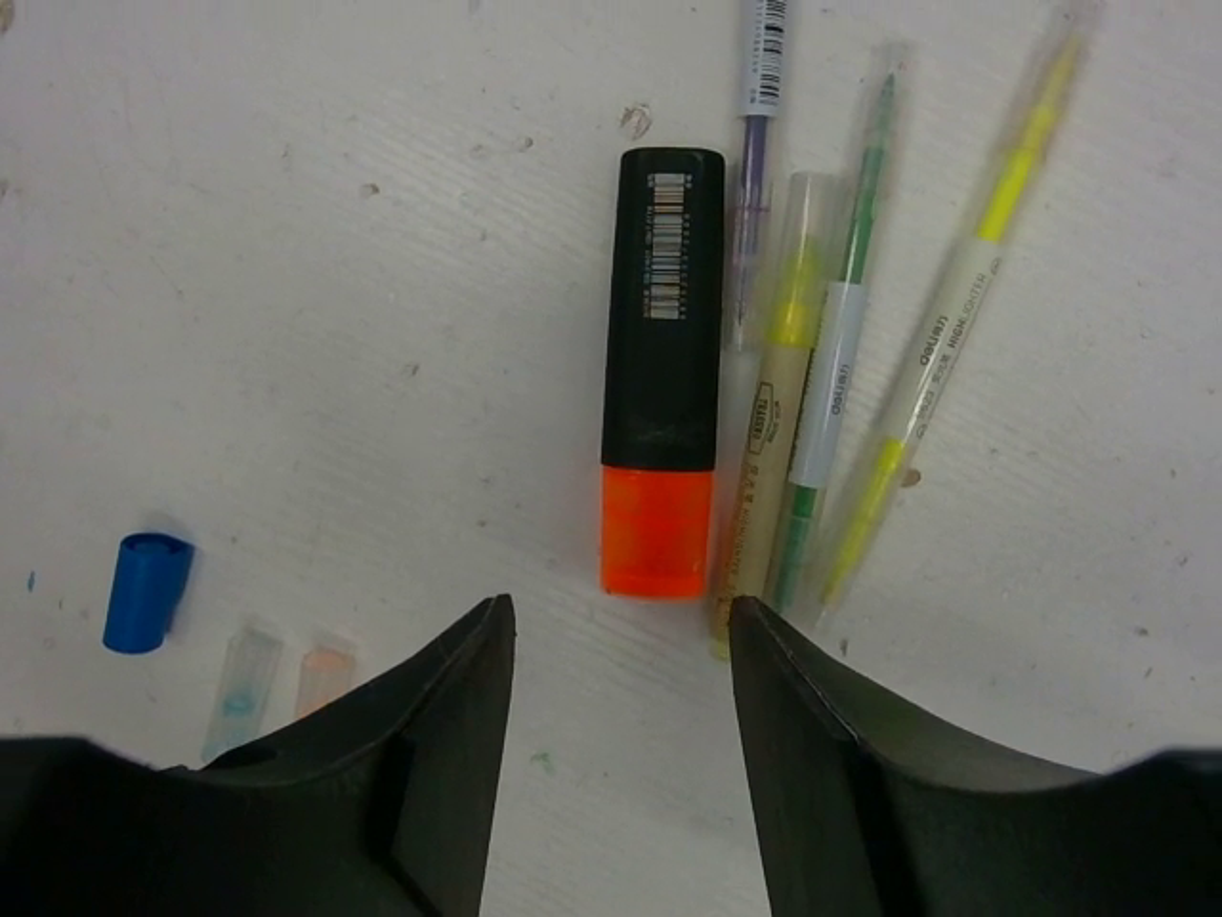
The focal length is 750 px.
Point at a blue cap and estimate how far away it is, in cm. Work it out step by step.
Pixel: (155, 562)
Edge pixels: (131, 651), (160, 534)
Apparent span = sqrt((160 - 131)^2 + (651 - 534)^2) = 121 px
Actual span ≈ 3.2 cm
Distance from the camera = focal length * actual span / apparent span = 750 * 3.2 / 121 = 19.8 cm
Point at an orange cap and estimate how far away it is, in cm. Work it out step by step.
Pixel: (655, 511)
Edge pixels: (651, 597), (659, 471)
Apparent span = sqrt((659 - 651)^2 + (597 - 471)^2) = 126 px
Actual span ≈ 3.2 cm
Distance from the camera = focal length * actual span / apparent span = 750 * 3.2 / 126 = 19.0 cm
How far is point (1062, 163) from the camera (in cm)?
16.9
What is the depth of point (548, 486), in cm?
19.5
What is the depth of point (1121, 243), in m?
0.17
